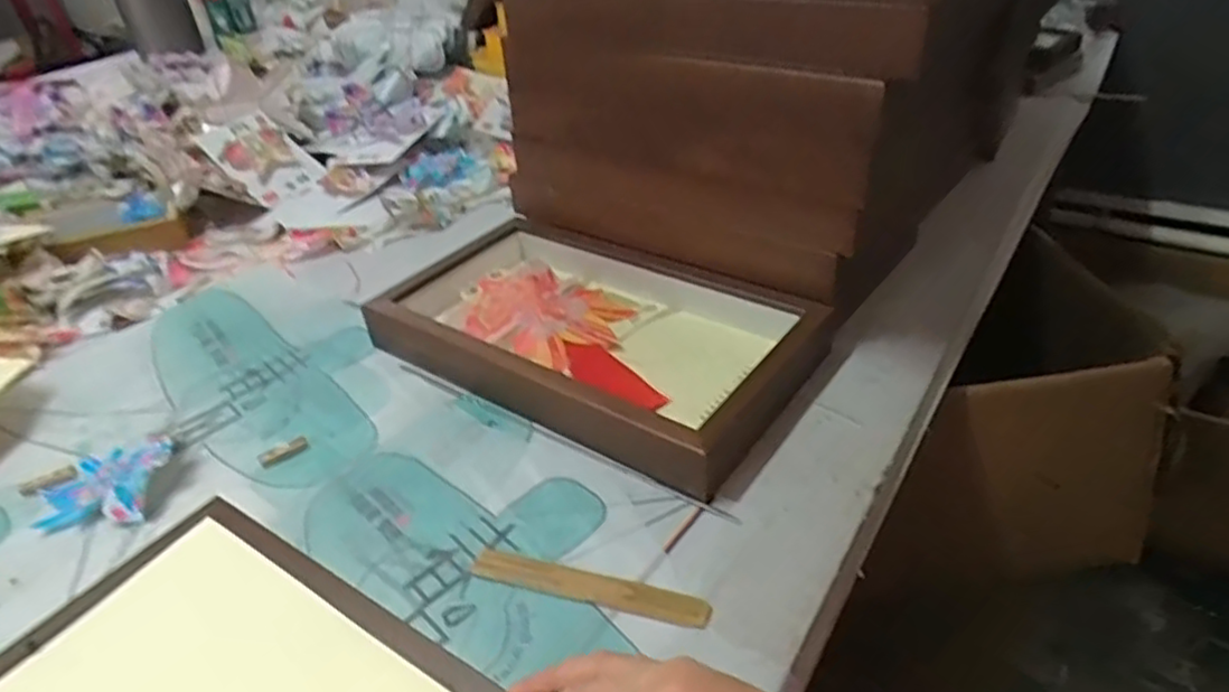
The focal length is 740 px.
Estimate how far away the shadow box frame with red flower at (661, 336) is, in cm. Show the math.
Edges: (366, 303), (836, 327)
True size ≈ 39.7 cm
Size in pixels = √((836 - 366)² + (327 - 303)²) = 471 px
Distance from the camera = focal length × true size / size in pixels = 740 × 39.7 / 471 = 62.4 cm
